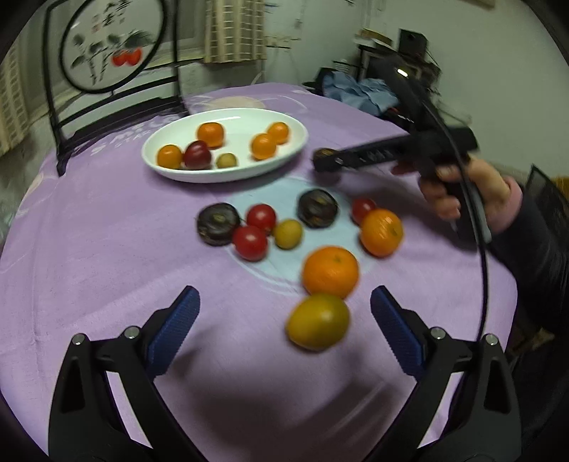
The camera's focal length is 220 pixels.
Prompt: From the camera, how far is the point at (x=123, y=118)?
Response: Around 15 in

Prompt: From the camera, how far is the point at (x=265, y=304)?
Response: Around 6 in

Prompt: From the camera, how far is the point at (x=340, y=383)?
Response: Around 4 in

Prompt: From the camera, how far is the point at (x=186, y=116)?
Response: Around 17 in

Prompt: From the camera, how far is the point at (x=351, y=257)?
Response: Around 6 in

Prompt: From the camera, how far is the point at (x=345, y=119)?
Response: Around 18 in

